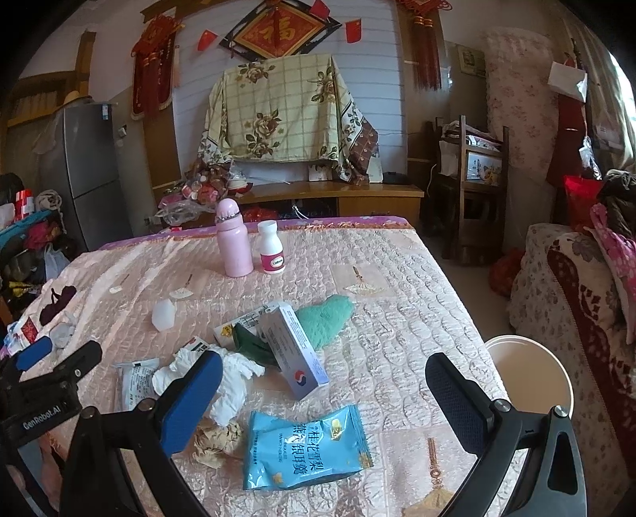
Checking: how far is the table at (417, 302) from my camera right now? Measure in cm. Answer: 41.1 cm
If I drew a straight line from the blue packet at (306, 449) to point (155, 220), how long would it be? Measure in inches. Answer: 92.5 in
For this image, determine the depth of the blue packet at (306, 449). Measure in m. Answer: 0.192 m
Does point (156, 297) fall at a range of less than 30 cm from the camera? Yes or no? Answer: no
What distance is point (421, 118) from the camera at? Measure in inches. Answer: 54.1 in
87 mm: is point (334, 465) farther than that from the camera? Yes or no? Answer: yes
